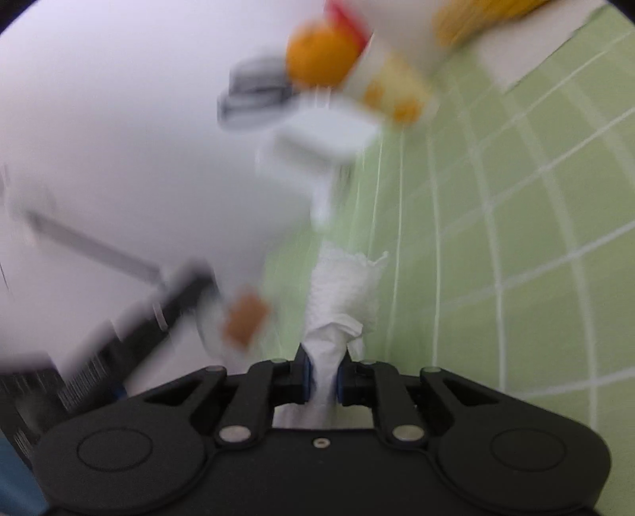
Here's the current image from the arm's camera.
the point at (475, 251) or the point at (276, 145) nearer camera:
The point at (475, 251).
real distance the point at (143, 109) to the green checked cloth @ (516, 238):
0.468m.
the crumpled white paper towel @ (341, 293) camera range:
0.124m.
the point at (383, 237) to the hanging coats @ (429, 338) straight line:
No hanging coats visible.
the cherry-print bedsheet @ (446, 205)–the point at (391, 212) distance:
Not in view.
